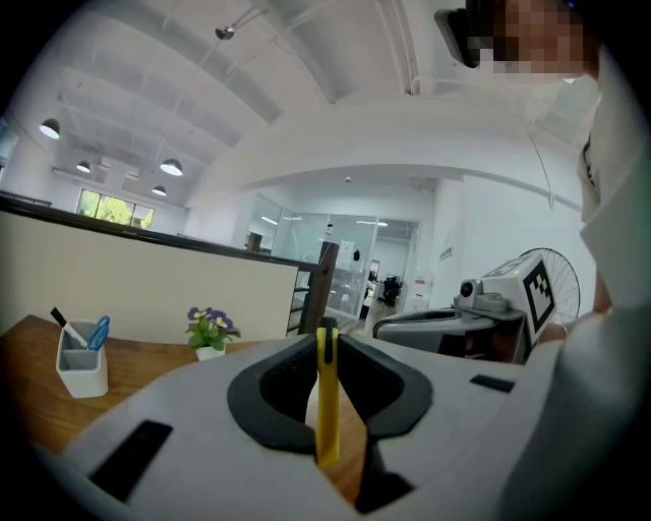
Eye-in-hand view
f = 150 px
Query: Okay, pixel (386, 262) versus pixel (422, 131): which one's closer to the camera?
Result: pixel (422, 131)
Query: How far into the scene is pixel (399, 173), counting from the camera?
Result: about 143 centimetres
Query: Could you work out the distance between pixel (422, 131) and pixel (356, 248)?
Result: about 257 centimetres
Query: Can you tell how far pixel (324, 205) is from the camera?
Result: about 385 centimetres
